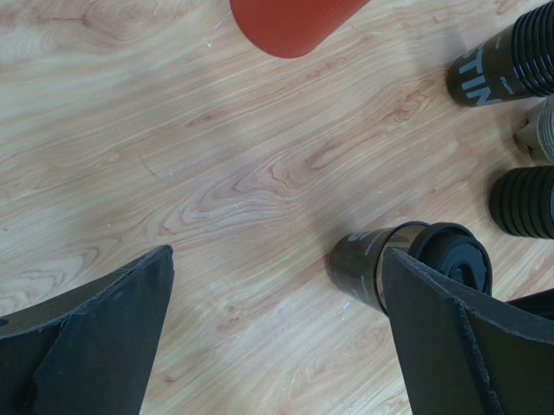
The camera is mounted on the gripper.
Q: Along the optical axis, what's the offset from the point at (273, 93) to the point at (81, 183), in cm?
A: -7.1 centimeters, approximately.
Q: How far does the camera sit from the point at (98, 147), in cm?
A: 30.1 centimeters.
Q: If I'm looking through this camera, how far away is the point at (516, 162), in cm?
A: Looks like 51.4 centimeters.
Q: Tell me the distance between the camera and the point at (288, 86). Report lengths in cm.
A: I'd estimate 37.3 centimeters.
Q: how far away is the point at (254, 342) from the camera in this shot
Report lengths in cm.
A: Its depth is about 34.9 centimeters.
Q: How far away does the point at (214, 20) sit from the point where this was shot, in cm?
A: Close to 34.4 centimeters.
